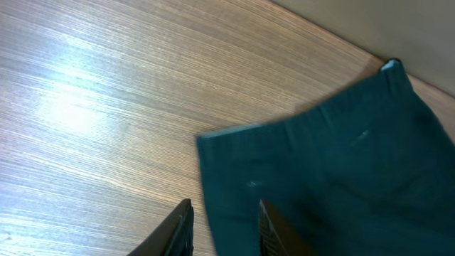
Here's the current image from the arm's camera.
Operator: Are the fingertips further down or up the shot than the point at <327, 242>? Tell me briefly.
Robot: In the shot, the fingertips appear further up.
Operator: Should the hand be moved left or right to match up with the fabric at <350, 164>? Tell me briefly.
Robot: Right, I think.
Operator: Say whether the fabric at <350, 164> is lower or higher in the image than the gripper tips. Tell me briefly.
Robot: The fabric at <350, 164> is higher in the image.
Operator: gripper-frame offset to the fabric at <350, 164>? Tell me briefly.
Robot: Move the gripper 23.4cm to the right, 18.4cm down and 29.5cm forward.
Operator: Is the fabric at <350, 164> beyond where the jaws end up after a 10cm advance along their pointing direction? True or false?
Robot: True
